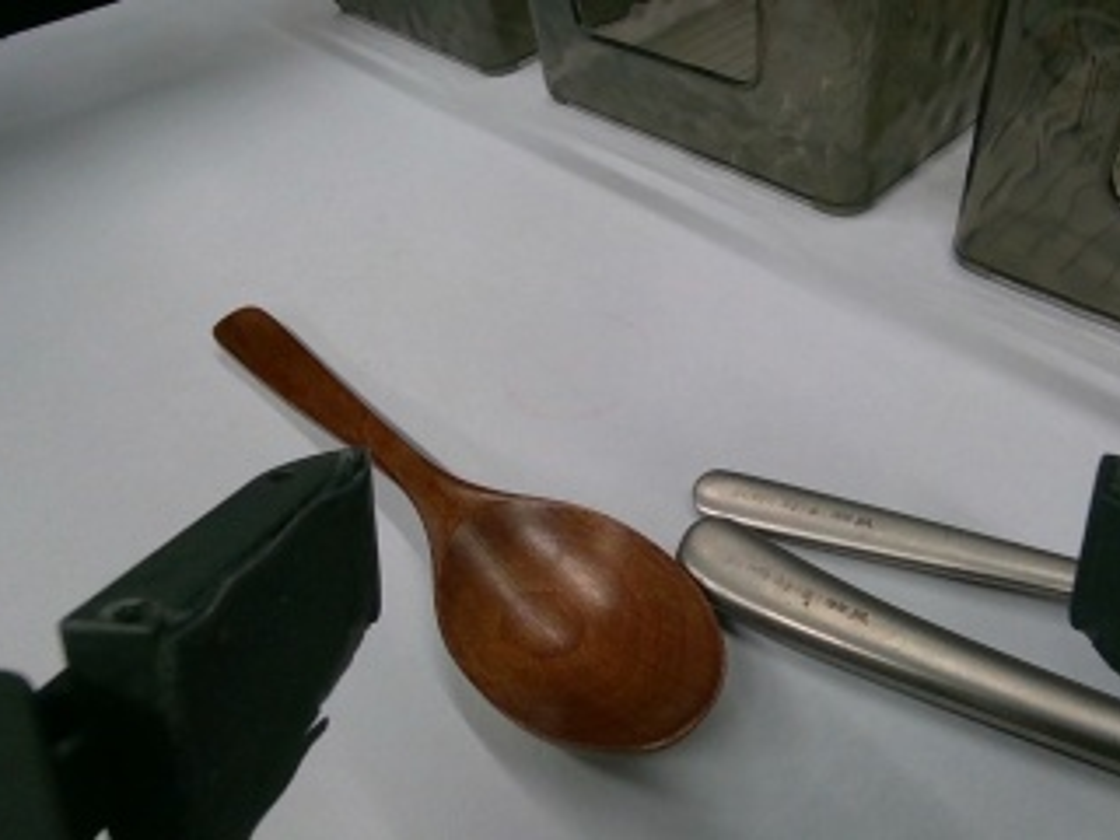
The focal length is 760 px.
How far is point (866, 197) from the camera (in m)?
0.22
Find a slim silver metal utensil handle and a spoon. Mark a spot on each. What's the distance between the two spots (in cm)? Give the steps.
Slim silver metal utensil handle: at (775, 589), depth: about 14.4 cm
Spoon: at (579, 624), depth: about 12.6 cm
Offset in the image plane: about 3.6 cm
Depth offset = 14.4 - 12.6 = 1.8 cm
Straight-line distance = sqrt(offset in the image plane^2 + depth offset^2) = sqrt(3.6^2 + 1.8^2) = 4.0 cm
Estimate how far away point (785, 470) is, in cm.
16.8
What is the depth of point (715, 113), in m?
0.24
